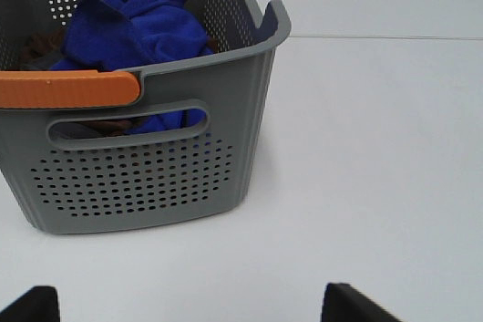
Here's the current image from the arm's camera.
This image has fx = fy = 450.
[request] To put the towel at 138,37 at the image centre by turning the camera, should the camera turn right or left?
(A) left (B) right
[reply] (A)
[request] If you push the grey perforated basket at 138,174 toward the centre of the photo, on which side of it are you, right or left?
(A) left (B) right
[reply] (A)
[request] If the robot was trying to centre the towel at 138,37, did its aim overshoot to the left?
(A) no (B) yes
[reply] (A)
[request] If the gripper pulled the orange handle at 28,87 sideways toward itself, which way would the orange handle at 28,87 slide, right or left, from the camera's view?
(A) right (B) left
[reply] (A)
